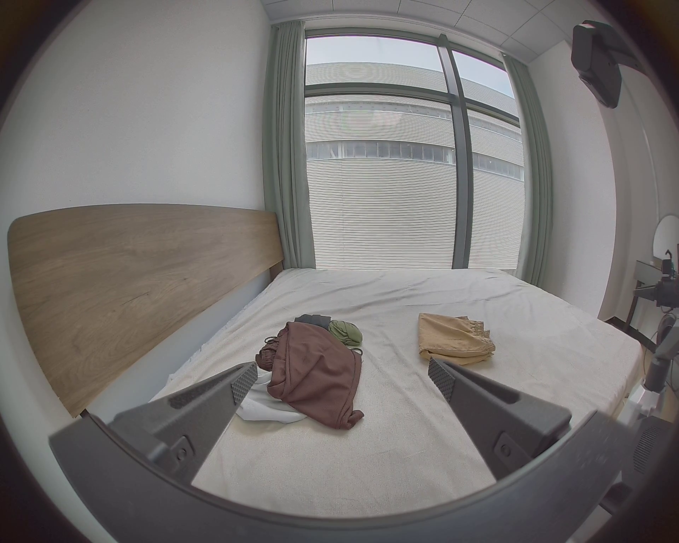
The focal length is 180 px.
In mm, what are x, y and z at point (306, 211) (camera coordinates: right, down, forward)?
(-258, -477, 1380)

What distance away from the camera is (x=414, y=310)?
0.784 m

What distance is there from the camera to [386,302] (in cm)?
87.2

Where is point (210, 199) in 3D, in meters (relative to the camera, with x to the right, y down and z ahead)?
(-0.597, -0.335, 0.707)

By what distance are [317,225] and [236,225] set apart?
791mm

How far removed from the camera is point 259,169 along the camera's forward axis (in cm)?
120.4

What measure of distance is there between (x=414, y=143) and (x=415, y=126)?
17.5 cm

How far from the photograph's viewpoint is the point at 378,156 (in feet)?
4.563

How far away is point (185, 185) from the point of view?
54.1 cm

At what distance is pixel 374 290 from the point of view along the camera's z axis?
1031mm

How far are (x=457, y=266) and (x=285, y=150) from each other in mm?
1780

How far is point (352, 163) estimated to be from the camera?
1413mm

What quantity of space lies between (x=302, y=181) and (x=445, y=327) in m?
1.310

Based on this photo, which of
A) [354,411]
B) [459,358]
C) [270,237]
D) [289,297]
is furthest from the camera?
[270,237]

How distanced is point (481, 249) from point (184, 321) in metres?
2.131

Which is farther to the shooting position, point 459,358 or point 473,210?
point 473,210

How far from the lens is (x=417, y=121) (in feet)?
4.230

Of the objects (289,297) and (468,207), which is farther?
(468,207)

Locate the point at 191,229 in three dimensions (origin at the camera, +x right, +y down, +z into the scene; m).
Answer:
(-0.536, -0.154, 0.541)

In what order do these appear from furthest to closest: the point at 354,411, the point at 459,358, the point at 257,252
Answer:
the point at 257,252
the point at 459,358
the point at 354,411

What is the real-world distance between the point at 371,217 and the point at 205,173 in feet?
4.052

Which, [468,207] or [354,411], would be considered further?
[468,207]

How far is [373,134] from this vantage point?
1341mm
